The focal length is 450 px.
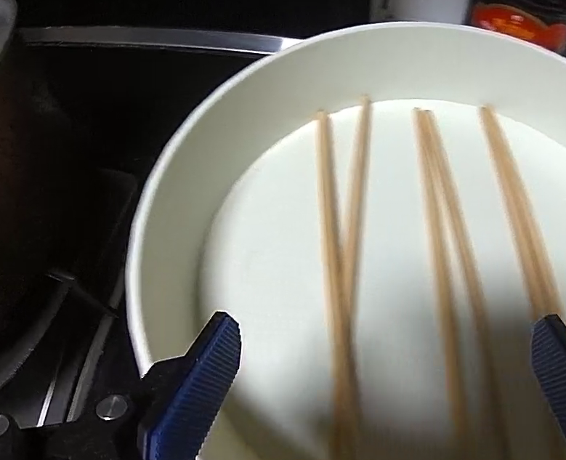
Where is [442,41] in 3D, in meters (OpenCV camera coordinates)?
(0.094, -0.116, 0.244)

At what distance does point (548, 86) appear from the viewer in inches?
9.16

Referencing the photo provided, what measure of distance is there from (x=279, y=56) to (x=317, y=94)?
0.135ft

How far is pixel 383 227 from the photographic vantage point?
237mm

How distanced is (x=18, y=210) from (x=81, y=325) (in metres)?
0.088

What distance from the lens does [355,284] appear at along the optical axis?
0.222 m

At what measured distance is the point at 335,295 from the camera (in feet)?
0.717

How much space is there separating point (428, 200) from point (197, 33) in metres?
0.270

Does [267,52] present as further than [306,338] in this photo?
Yes

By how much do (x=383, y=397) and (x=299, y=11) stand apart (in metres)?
0.288

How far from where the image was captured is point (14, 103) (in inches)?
6.72

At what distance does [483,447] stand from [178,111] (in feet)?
1.006

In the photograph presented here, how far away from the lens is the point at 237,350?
0.116 m

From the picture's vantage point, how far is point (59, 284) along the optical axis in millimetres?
214

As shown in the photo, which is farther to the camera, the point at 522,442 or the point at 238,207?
the point at 238,207

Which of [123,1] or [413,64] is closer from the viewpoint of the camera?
[413,64]

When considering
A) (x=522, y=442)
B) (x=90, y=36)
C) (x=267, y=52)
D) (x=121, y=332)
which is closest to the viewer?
(x=522, y=442)

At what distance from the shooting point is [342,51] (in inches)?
9.77

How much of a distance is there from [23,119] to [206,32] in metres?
0.239

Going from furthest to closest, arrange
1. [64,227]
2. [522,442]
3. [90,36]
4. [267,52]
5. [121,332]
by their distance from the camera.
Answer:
[90,36] > [267,52] > [121,332] > [64,227] > [522,442]

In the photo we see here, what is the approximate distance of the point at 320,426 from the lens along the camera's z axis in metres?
0.190

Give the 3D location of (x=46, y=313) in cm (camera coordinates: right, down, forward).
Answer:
(-12.7, 4.4, 20.9)

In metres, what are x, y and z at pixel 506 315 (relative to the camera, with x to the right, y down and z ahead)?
(0.111, 0.045, 0.203)
